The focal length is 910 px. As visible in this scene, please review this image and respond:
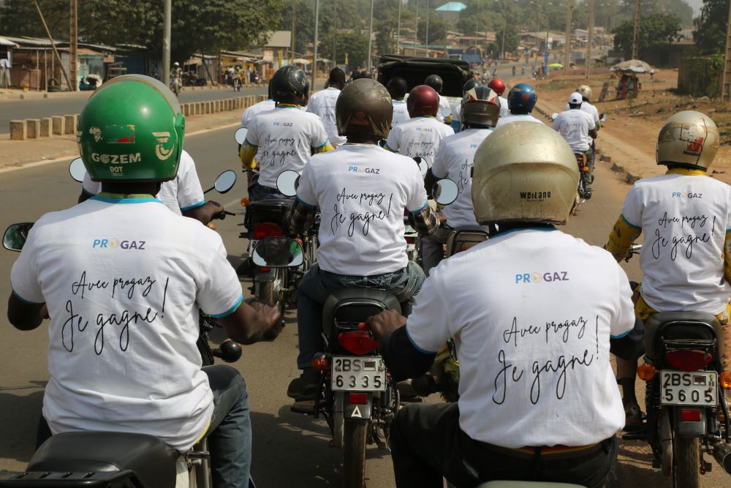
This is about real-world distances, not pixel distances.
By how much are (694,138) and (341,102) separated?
73.6 inches

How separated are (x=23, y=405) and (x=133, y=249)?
3230mm

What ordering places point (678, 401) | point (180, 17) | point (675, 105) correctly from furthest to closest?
point (180, 17) > point (675, 105) > point (678, 401)

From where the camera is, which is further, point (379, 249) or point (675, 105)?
point (675, 105)

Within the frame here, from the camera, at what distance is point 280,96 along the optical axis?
7.70 metres

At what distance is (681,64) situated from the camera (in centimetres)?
5006

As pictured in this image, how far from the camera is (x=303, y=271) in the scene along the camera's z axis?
746 cm

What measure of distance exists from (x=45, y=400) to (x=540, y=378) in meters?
1.49

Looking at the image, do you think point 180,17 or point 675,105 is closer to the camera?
point 675,105

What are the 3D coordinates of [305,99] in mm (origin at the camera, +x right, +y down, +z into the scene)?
(-524, -1273, 7984)

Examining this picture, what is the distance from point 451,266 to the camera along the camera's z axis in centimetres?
271

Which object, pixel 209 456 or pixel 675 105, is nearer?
pixel 209 456

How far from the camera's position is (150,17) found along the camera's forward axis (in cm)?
5356

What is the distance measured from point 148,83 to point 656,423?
9.72 ft

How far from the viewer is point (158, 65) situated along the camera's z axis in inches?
2383

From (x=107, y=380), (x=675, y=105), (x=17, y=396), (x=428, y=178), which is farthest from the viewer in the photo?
(x=675, y=105)

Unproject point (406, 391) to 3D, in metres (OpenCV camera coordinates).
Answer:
(0.22, 0.80, 4.91)

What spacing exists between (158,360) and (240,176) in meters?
14.6

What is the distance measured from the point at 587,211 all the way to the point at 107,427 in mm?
12287

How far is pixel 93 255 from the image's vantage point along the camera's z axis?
8.77ft

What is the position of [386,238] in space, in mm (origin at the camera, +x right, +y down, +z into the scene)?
(107, -26, 4656)

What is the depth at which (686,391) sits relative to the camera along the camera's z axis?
421cm

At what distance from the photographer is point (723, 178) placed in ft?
59.0
